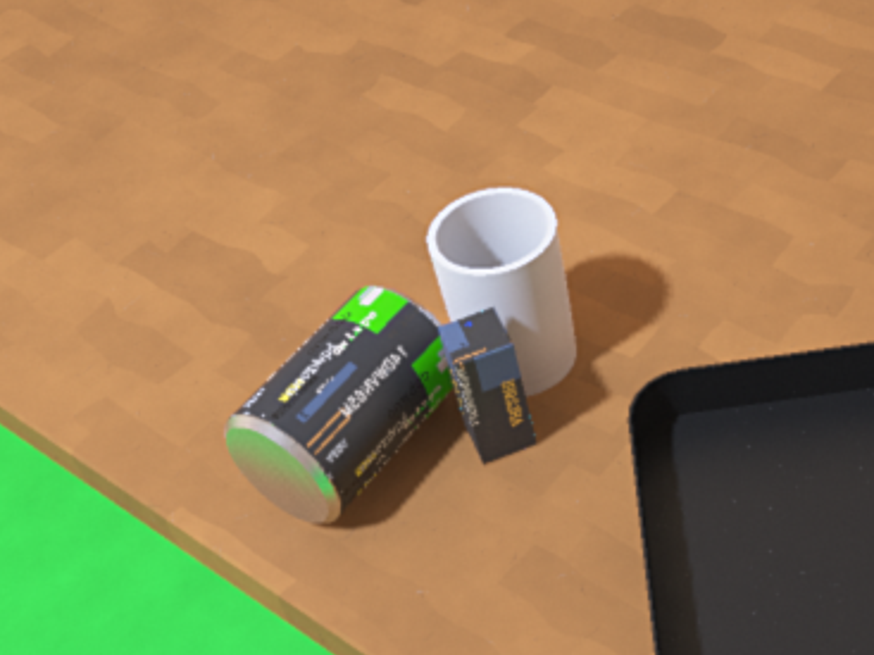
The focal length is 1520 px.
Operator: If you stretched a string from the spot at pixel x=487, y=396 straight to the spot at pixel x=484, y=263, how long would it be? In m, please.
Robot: About 0.100 meters.
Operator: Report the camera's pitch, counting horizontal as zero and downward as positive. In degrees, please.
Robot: About 43°.
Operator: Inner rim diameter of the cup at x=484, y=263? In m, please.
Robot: About 0.060 meters.
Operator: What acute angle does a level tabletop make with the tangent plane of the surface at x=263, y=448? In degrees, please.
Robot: About 89°.
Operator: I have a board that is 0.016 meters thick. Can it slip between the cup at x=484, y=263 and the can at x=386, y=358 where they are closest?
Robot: No.
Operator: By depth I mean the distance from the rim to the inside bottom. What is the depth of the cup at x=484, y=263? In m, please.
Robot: About 0.089 meters.
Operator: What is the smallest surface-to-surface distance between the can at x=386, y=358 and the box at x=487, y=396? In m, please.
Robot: About 0.005 meters.
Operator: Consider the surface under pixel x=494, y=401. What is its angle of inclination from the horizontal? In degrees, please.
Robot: About 90°.
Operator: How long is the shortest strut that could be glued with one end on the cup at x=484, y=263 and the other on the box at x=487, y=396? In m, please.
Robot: About 0.004 meters.
